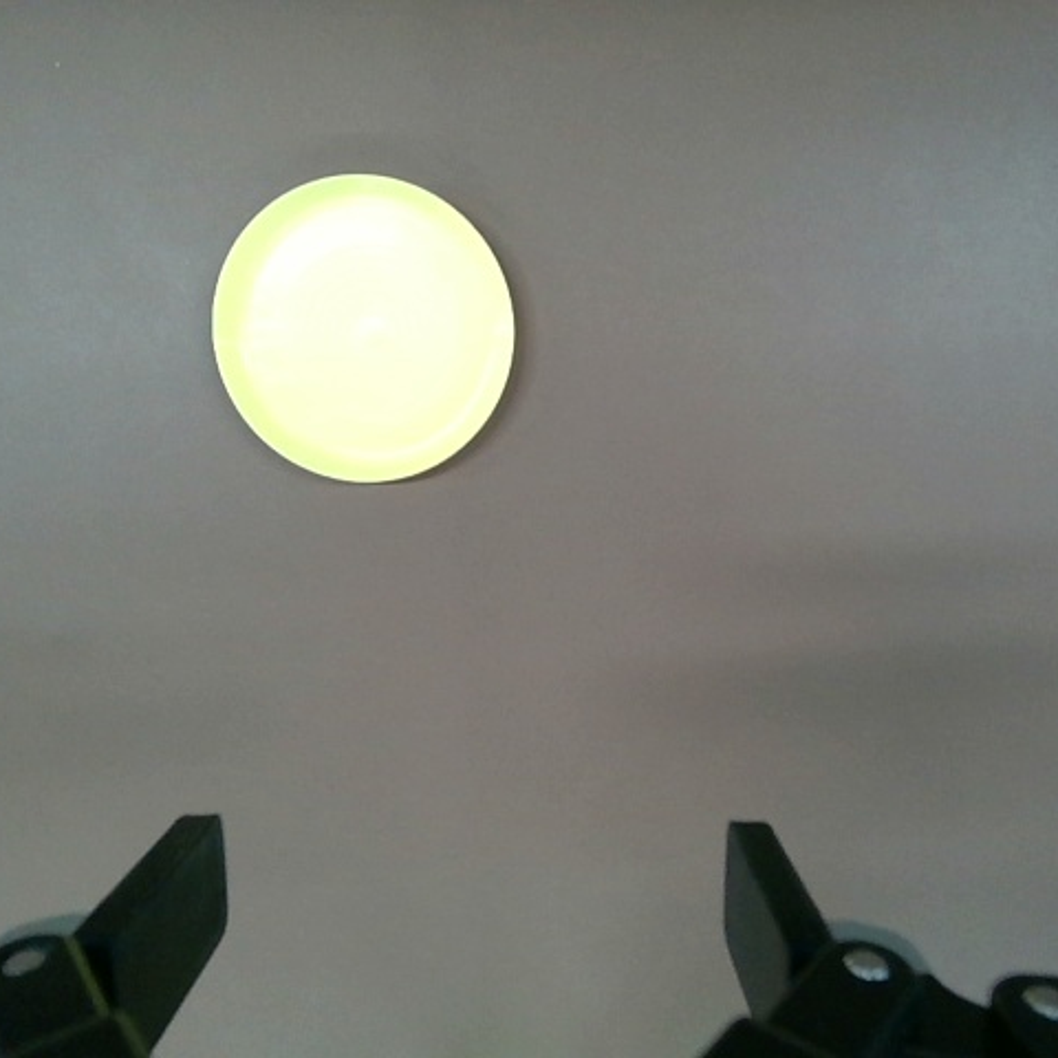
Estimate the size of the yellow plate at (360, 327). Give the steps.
Real span ≈ 18.4 cm
Edges: (363, 175), (363, 481)
Span in pixels = 481 - 175 = 306 px
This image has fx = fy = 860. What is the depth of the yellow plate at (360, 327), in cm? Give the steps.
Distance from the camera = focal length × real span / span in pixels = 860 × 18.4 / 306 = 51.7 cm
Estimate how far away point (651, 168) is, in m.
0.52
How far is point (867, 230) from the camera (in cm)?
52.7
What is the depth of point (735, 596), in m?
0.56
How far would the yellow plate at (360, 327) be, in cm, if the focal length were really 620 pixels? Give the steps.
Distance from the camera = focal length × real span / span in pixels = 620 × 18.4 / 306 = 37.3 cm
